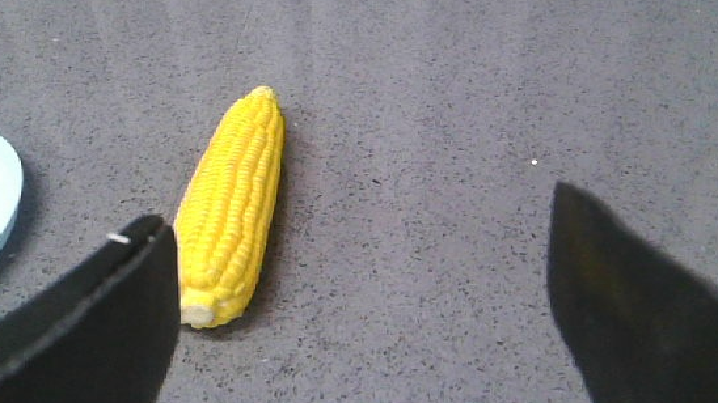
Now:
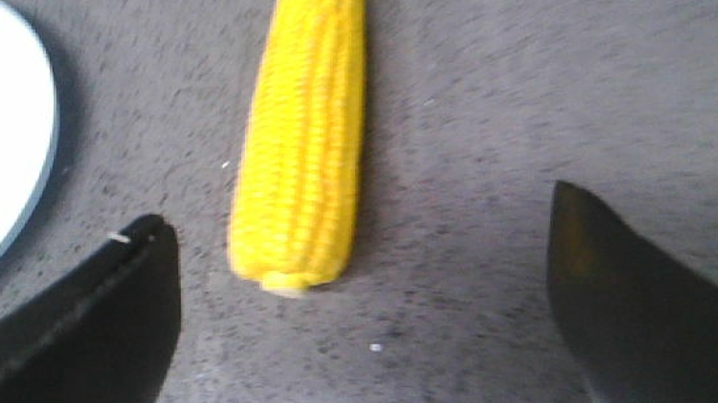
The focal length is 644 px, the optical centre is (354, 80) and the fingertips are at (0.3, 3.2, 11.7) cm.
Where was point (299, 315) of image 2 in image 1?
[203, 359]
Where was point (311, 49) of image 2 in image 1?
[240, 144]
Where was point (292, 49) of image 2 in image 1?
[226, 144]
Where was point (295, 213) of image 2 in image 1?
[215, 239]
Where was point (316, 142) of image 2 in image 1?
[238, 198]
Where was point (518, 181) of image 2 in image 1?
[394, 259]
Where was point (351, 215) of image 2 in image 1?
[259, 257]
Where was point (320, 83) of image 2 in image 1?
[245, 163]
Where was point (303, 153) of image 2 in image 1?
[226, 203]
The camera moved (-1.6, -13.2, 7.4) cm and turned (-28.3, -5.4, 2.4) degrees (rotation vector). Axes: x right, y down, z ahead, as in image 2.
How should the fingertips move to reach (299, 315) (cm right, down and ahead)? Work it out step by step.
Match in image 1: (203, 359)
Lens distortion: small
With the camera's turn undone = (203, 359) rotated by (28.3, 5.4, -2.4) degrees = (281, 28)
Shift in y = 28 - 315 = -287 px
Pixels from centre = 28 - 80 = -52 px
Depth = (focal length * move down - pixels from centre * move ahead) / shift = (644 * (-13.2) - (-52) * 7.4) / (-287) = (-8500.8 - (-384.8)) / (-287) = -8116 / (-287) = 28.3 cm
Right of the camera = (x - centre x) * depth / focal length = (299 - 354) * 28.3 / 644 = -2.4 cm
Down from the camera = (y - centre y) * depth / focal length = (315 - 80) * 28.3 / 644 = 10.3 cm
Offset = (right, down, depth) - fingertips = (-2.4, 10.3, 28.3) - (0.3, 3.2, 11.7) = (-2.7, 7.1, 16.6) cm
Would the fingertips close on that exact spot? no
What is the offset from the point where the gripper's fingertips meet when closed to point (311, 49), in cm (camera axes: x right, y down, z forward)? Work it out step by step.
Match in image 1: (240, 144)
Lens distortion: small
With the camera's turn undone = (240, 144) rotated by (28.3, 5.4, -2.4) degrees = (293, -183)
Shift in y = -183 - 49 = -232 px
Pixels from centre = -183 - 80 = -263 px
Depth = (focal length * move down - pixels from centre * move ahead) / shift = (644 * (-13.2) - (-263) * 7.4) / (-232) = (-8500.8 - (-1946.2)) / (-232) = -6554.6 / (-232) = 28.3 cm
Right of the camera = (x - centre x) * depth / focal length = (311 - 354) * 28.3 / 644 = -1.9 cm
Down from the camera = (y - centre y) * depth / focal length = (49 - 80) * 28.3 / 644 = -1.4 cm
Offset = (right, down, depth) - fingertips = (-1.9, -1.4, 28.3) - (0.3, 3.2, 11.7) = (-2.2, -4.6, 16.6) cm
Would the fingertips close on that exact spot? no
